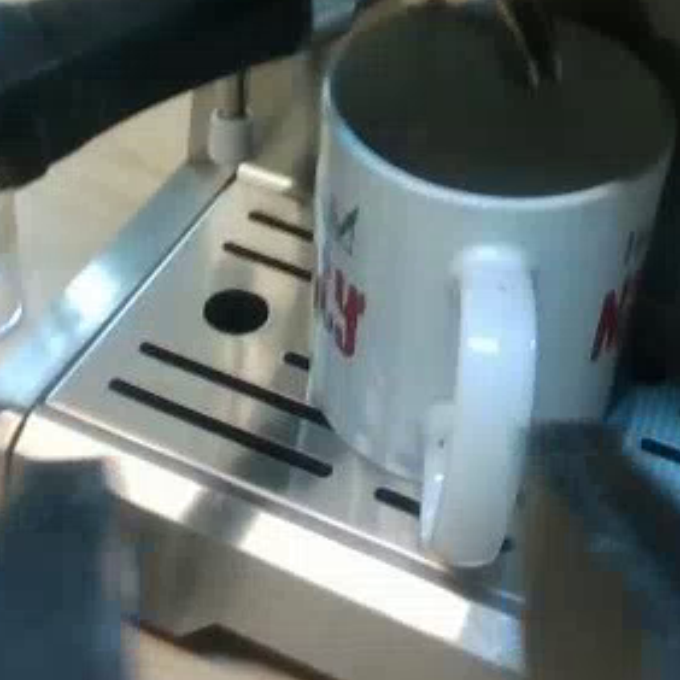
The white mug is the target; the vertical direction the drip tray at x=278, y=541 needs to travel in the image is up.
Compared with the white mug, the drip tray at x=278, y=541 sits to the left in the photo.
